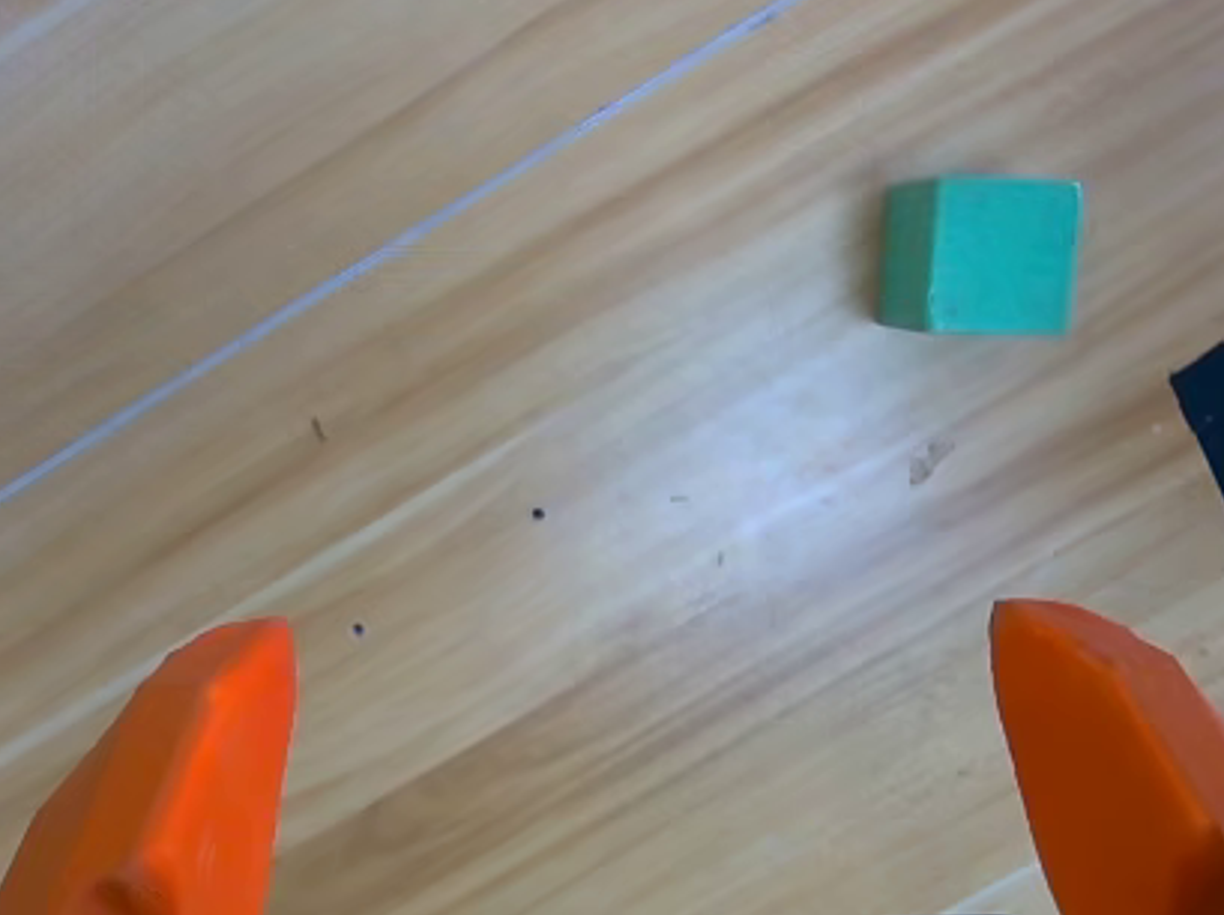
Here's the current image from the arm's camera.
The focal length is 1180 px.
the teal-green cube aperture needed: 51 millimetres.
range to the teal-green cube: 308 millimetres.
